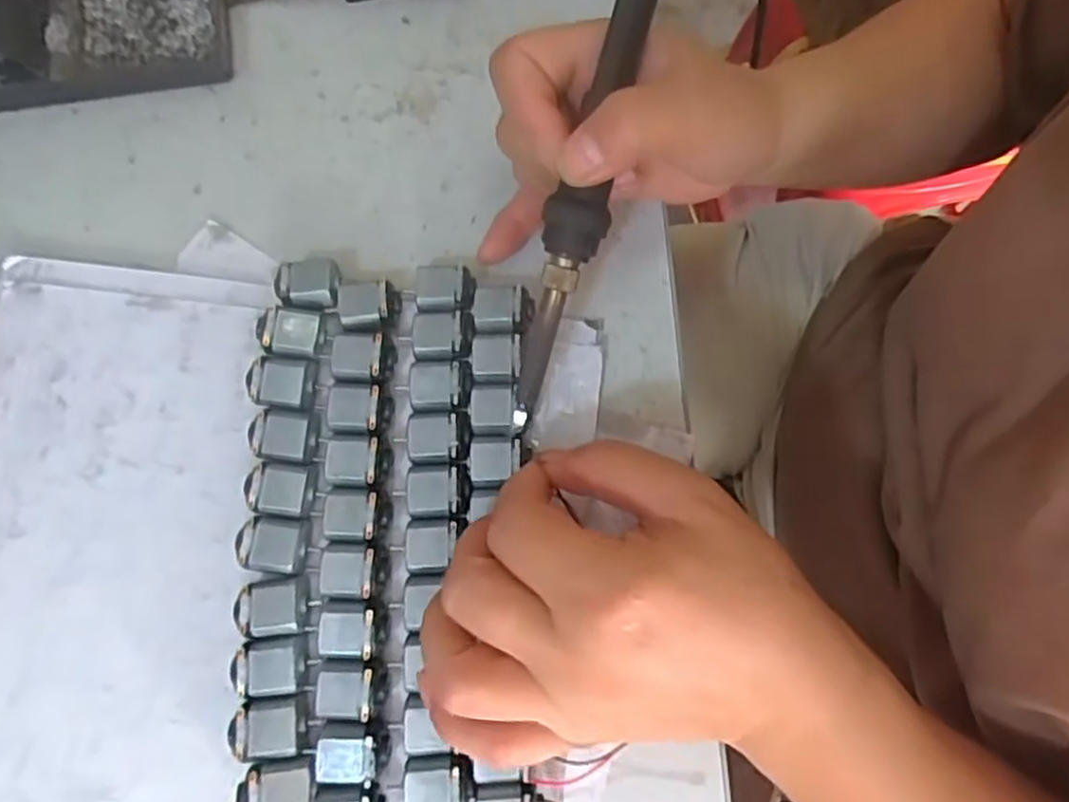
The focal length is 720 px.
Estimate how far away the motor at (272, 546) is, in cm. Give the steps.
Endpoints: (235, 546), (307, 546)
Real span ≈ 2.6 cm
Span in pixels = 307 − 235 = 72 px
Depth = focal length × real span ÷ span in pixels = 720 × 2.6 ÷ 72 = 26.0 cm
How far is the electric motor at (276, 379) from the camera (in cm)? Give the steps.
Endpoints: (246, 383), (314, 383)
Real span ≈ 2.6 cm
Span in pixels = 314 − 246 = 68 px
Depth = focal length × real span ÷ span in pixels = 720 × 2.6 ÷ 68 = 27.5 cm
